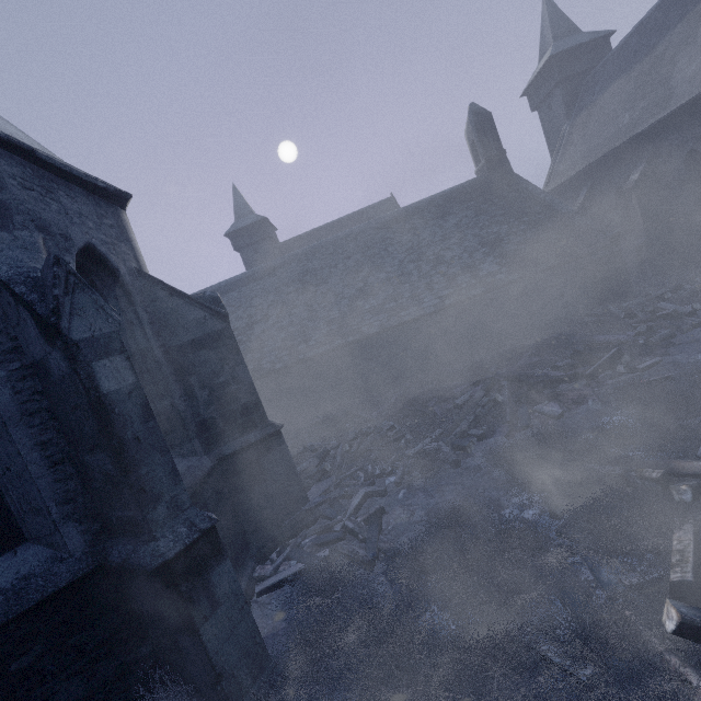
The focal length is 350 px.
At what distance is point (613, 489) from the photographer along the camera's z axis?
4.99 metres

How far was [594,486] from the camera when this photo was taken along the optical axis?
5.31m

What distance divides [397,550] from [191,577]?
318cm

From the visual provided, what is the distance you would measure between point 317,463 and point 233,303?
14573 mm

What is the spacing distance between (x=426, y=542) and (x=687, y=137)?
2011 centimetres

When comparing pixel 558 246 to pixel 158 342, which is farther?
pixel 558 246

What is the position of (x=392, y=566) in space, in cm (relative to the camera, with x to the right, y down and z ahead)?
(62, 320, 518)

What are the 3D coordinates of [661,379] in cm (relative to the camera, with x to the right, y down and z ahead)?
(705, 66, 796)

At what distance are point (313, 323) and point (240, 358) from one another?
10754mm

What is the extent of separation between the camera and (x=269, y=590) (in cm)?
593

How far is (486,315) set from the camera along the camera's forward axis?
16.1 meters

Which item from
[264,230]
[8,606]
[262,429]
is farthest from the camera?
[264,230]

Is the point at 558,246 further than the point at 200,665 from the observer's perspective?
Yes

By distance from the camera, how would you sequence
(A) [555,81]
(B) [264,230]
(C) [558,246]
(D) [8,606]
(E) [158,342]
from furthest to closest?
(B) [264,230]
(A) [555,81]
(C) [558,246]
(E) [158,342]
(D) [8,606]

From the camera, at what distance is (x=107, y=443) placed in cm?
360

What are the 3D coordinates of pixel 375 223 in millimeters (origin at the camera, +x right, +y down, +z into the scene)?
(1538, -7896, 21875)

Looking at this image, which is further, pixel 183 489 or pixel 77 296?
pixel 183 489

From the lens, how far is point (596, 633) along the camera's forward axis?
320 cm

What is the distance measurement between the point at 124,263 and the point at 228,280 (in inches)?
684

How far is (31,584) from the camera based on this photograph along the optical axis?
371 cm

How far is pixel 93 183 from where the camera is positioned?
5.86 m

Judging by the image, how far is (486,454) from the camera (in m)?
7.76

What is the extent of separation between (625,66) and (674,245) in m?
10.8
